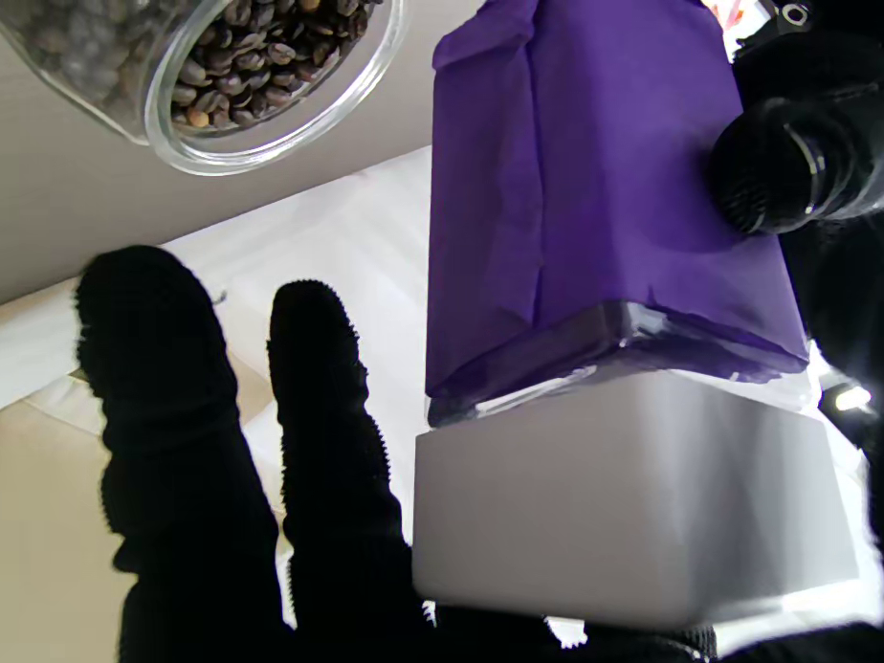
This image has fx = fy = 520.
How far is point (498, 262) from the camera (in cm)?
9.5
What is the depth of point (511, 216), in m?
0.094
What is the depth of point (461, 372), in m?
0.100
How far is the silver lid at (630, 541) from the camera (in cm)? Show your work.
Physical span ≈ 3.0 cm
Edges: (603, 383), (645, 629)
Apparent span = √((645 - 603)² + (629 - 383)²) = 250 px
Distance from the camera = focal length × physical span / apparent span = 520 × 3.0 / 250 = 6.2 cm
